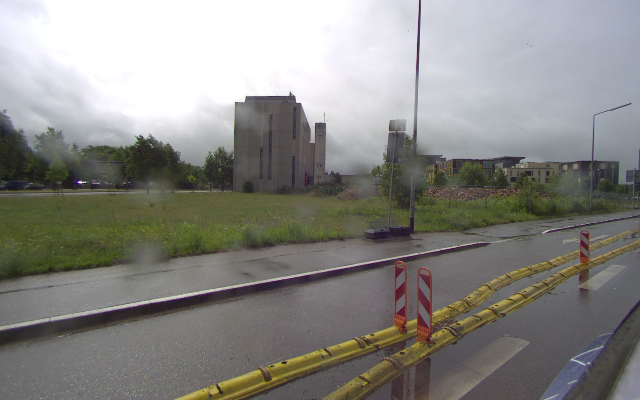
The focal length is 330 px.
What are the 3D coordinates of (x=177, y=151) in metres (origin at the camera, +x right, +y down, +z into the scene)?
(-28.97, -8.92, 69.37)

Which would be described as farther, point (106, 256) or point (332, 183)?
point (332, 183)

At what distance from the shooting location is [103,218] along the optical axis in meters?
14.5

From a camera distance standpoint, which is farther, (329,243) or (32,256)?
(329,243)

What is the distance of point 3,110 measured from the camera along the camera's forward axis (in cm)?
3263

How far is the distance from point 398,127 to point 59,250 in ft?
28.3

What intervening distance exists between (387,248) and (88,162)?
8807 centimetres

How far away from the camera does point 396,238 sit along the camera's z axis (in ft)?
32.8

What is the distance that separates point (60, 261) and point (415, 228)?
1002 centimetres

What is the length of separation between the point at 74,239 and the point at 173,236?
2102 mm

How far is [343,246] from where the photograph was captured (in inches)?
334

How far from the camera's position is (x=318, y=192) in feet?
215

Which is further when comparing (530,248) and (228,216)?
(228,216)

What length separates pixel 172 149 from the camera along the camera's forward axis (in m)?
68.2

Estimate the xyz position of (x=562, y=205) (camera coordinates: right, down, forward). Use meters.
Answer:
(18.48, 0.69, 24.74)

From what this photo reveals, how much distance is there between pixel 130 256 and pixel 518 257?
331 inches

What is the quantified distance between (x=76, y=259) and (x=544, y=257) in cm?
985

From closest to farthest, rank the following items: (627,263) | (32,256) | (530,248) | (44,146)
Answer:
(32,256)
(627,263)
(530,248)
(44,146)

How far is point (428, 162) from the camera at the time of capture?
23363 millimetres

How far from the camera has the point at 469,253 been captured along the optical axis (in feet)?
27.9

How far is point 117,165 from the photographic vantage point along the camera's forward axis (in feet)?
250

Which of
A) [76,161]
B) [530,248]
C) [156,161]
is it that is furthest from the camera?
[76,161]

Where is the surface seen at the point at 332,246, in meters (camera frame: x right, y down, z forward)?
(0.41, 1.20, 8.23)
